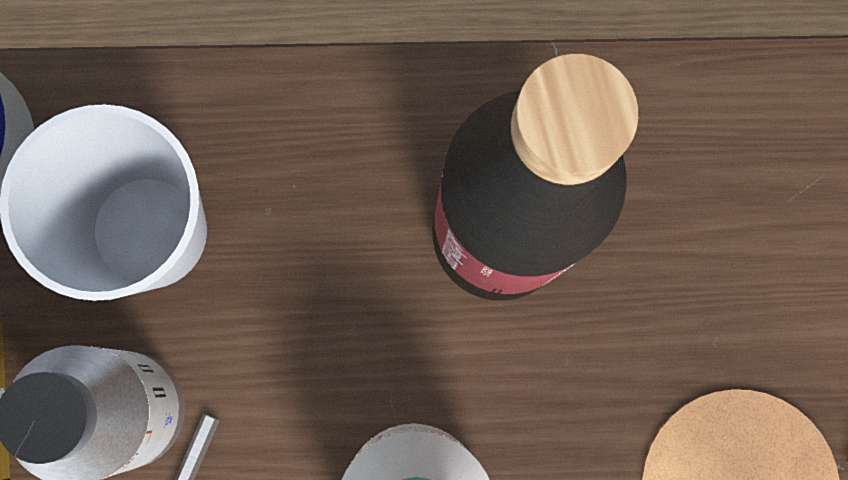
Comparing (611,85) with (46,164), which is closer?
(611,85)

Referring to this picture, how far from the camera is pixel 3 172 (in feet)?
1.591

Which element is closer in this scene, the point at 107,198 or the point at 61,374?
the point at 61,374

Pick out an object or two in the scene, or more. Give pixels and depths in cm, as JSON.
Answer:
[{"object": "cup", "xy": [103, 204], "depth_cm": 51.1}]

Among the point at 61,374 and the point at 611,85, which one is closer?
the point at 611,85

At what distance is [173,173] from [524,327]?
16.5 centimetres

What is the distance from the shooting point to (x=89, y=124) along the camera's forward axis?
0.444m

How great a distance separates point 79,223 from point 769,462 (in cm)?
31.3

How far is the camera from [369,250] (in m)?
0.515

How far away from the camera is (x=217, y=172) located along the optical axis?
0.518m

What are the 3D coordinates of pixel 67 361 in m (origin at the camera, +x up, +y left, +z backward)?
(-0.043, 0.126, -0.411)

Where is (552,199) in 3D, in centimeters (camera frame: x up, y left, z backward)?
(1.1, -3.6, -32.5)

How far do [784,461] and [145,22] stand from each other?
0.929 meters

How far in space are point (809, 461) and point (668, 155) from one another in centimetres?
14.6

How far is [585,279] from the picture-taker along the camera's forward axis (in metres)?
0.515

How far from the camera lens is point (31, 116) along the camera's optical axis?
51.9cm

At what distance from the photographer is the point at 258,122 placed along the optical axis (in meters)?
0.521

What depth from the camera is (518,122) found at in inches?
11.29
